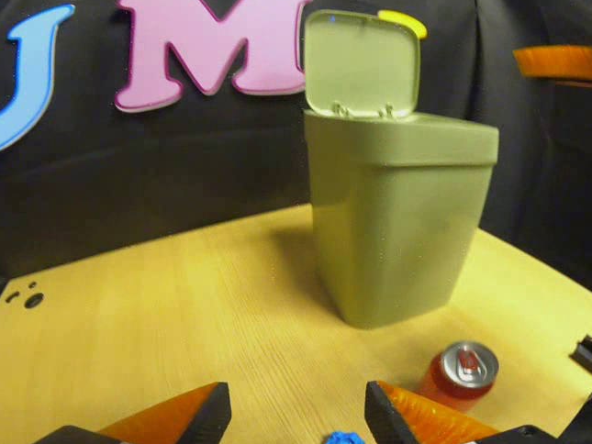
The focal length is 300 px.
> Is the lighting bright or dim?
Bright, with some glare
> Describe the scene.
A green bin with its lid raised stands on a light wooden table, with a red can nearby and part of a small blue object at the bottom edge. Behind the table is a black cloth backdrop with large colourful letter shapes. Orange and black gripper fingers reach in from the bottom of the view.
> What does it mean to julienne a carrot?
Cut it into thin matchsticks
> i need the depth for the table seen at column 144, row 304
412 millimetres
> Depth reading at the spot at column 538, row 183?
648 millimetres
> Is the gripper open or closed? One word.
Open
